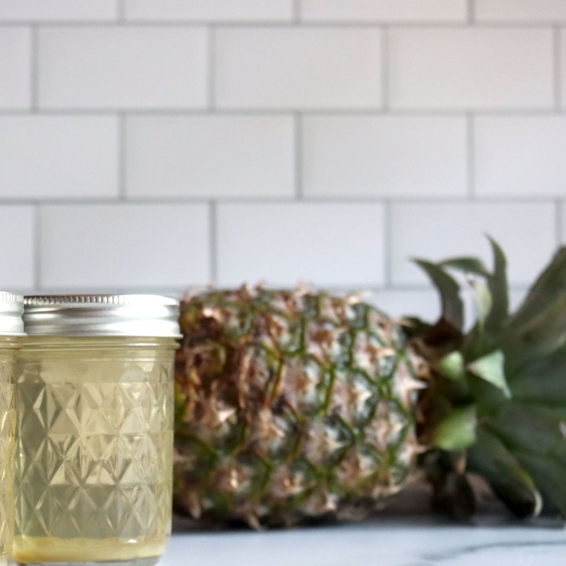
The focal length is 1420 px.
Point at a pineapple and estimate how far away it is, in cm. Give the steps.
Location: (290, 407)
Opposite edges: (175, 411), (412, 401)
Size in pixels = √((412 - 175)² + (411 - 401)²) = 237 px
Physical size ≈ 10.6 cm
Depth = focal length · physical size / size in pixels = 1420 · 10.6 / 237 = 63.5 cm
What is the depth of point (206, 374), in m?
0.629
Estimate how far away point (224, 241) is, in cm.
87.1
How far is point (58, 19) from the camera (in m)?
0.868
